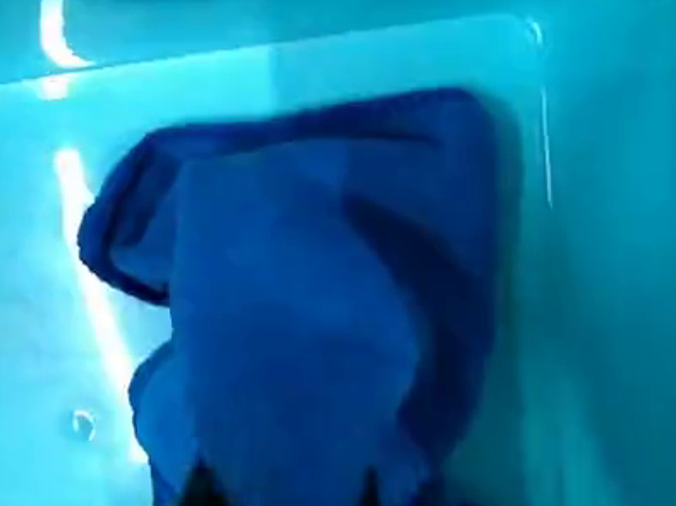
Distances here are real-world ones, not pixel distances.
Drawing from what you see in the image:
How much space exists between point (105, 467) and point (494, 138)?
0.521 ft

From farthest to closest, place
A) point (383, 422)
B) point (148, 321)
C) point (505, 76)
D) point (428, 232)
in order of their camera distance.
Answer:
point (148, 321), point (505, 76), point (428, 232), point (383, 422)

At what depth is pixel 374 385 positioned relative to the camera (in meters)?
0.13

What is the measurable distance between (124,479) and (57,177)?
3.90 inches

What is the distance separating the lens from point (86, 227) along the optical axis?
7.27 inches

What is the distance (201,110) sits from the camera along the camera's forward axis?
0.19 m

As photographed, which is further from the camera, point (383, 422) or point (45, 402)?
point (45, 402)

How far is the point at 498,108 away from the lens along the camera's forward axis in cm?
18.0

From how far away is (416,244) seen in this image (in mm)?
148

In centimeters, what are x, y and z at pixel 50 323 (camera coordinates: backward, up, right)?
(-20.7, -2.2, -9.0)

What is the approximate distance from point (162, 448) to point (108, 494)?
0.06 m

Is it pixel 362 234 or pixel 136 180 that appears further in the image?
pixel 136 180

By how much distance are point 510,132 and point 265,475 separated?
11.1cm

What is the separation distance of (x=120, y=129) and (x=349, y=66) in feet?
0.23

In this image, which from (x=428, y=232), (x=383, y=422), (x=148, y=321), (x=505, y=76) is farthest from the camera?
(x=148, y=321)

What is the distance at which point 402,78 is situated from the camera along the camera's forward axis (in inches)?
7.15

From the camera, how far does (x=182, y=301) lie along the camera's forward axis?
145 mm

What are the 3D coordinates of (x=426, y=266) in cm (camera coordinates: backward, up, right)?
(-14.8, -0.3, 1.9)

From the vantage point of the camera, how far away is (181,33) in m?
0.16

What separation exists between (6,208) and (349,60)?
0.11 m

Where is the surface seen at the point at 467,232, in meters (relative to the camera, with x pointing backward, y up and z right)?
(-0.159, 0.005, 0.031)

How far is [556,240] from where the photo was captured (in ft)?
0.59

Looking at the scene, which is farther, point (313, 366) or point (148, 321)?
point (148, 321)
